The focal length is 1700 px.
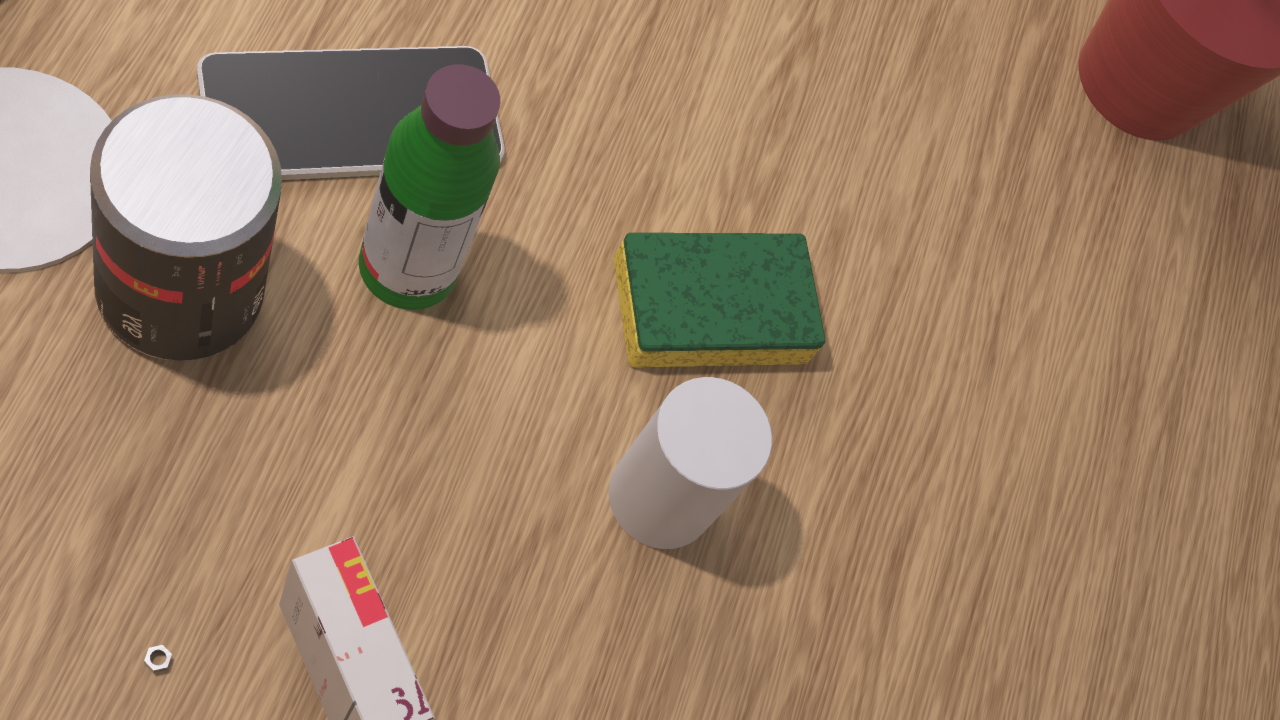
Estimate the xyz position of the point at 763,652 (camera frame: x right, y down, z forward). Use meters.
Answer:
(0.056, 0.133, 0.774)

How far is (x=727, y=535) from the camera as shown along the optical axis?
79.3 centimetres

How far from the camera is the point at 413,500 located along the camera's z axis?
758 millimetres

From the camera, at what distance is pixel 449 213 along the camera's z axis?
28.10 inches

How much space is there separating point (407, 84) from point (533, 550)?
0.795 feet

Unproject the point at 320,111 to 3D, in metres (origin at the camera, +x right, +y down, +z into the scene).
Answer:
(-0.154, -0.120, 0.817)

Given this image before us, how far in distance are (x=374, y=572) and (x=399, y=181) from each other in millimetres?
171

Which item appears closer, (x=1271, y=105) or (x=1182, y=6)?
(x=1182, y=6)

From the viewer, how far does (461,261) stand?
774 mm

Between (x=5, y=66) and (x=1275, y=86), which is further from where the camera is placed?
(x=1275, y=86)

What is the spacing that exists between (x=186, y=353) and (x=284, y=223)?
0.09 m

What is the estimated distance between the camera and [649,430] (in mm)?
726

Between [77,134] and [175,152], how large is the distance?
0.13m

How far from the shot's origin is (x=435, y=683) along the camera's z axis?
728 mm

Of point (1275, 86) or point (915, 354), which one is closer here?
point (915, 354)

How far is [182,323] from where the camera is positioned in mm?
716

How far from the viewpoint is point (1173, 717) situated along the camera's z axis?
32.16 inches
